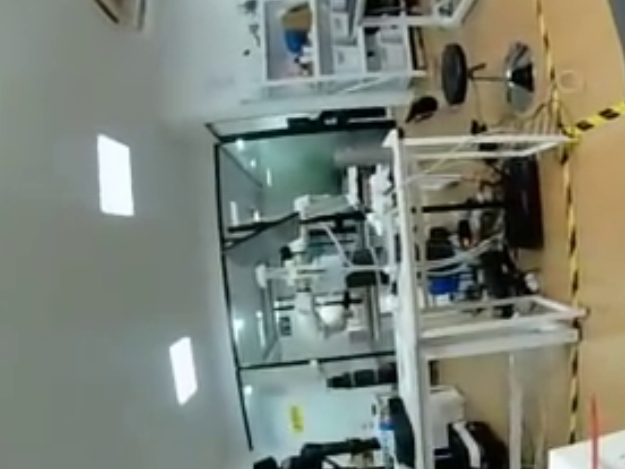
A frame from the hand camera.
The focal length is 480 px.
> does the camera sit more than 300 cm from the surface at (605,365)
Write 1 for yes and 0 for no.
0
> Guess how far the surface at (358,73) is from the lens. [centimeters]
About 412.0 cm
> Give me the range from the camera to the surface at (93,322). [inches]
About 117.2 in
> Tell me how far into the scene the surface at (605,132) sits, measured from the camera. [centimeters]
About 144.9 cm
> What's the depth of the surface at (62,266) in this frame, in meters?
About 2.670 m
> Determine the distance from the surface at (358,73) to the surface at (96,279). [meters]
About 2.758 m
